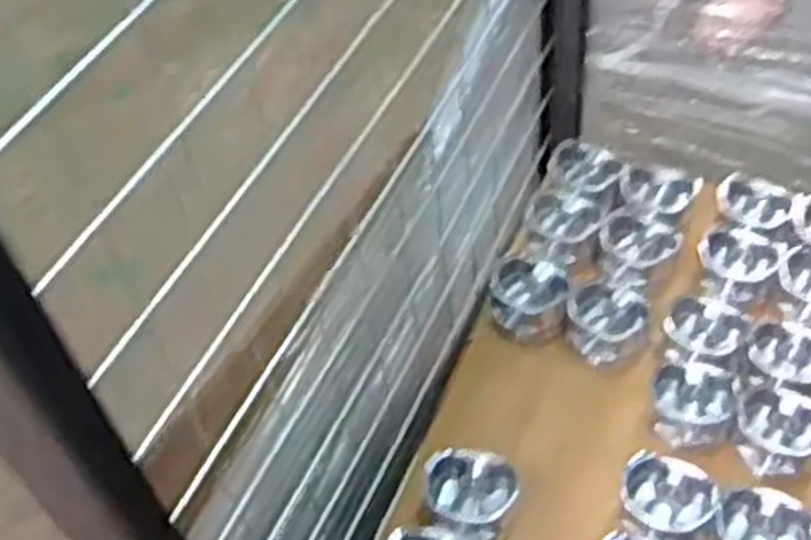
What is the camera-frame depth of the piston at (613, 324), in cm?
92.6
